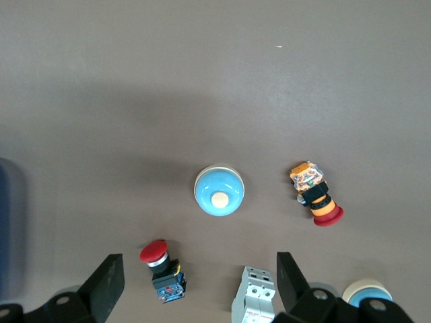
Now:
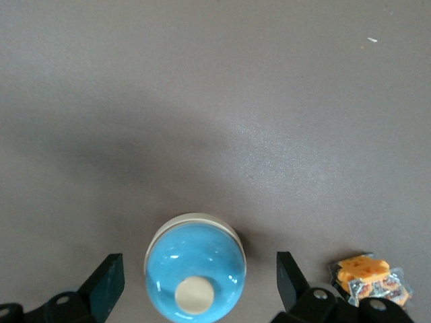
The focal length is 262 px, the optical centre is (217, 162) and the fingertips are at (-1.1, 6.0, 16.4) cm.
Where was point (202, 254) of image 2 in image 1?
[219, 182]
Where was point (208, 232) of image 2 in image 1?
[220, 172]
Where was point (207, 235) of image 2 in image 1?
[220, 173]
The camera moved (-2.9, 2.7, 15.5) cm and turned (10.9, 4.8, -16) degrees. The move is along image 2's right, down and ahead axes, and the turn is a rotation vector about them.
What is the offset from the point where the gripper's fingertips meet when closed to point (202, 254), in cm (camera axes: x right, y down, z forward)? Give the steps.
Match in image 1: (219, 182)
Lens distortion: small
With the camera's turn undone = (219, 182) rotated by (-10.9, -4.8, 16) degrees = (184, 230)
Disparity in y = 230 - 254 = -24 px
Pixels from centre = 230 - 162 = 68 px
Depth = (focal length * move down - pixels from centre * move ahead) / disparity = (262 * 2.7 - 68 * 15.5) / (-24) = (707.4 - 1054) / (-24) = -346.6 / (-24) = 14.4 cm
Right of the camera = (x - centre x) * depth / focal length = (202 - 217) * 14.4 / 262 = -0.8 cm
Down from the camera = (y - centre y) * depth / focal length = (254 - 162) * 14.4 / 262 = 5.1 cm
From the fingertips = (right, down, depth) - fingertips = (-0.8, 5.1, 14.4) - (-1.1, 6.0, 16.4) = (0.3, -0.9, -2.0) cm
Would closing now pinch that exact spot? maybe
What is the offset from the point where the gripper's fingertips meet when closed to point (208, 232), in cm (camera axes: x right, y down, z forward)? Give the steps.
Match in image 1: (220, 172)
Lens distortion: small
With the camera's turn undone = (220, 172) rotated by (-10.9, -4.8, 16) degrees = (188, 220)
Disparity in x = 188 - 208 = -20 px
Pixels from centre = 188 - 217 = -29 px
Depth = (focal length * move right - pixels from centre * move ahead) / disparity = (262 * (-2.9) - (-29) * 15.5) / (-20) = (-759.8 - (-449.5)) / (-20) = -310.3 / (-20) = 15.5 cm
Right of the camera = (x - centre x) * depth / focal length = (208 - 217) * 15.5 / 262 = -0.5 cm
Down from the camera = (y - centre y) * depth / focal length = (232 - 162) * 15.5 / 262 = 4.1 cm
From the fingertips = (right, down, depth) - fingertips = (-0.5, 4.1, 15.5) - (-1.1, 6.0, 16.4) = (0.6, -1.9, -0.9) cm
Would closing now pinch that exact spot? no
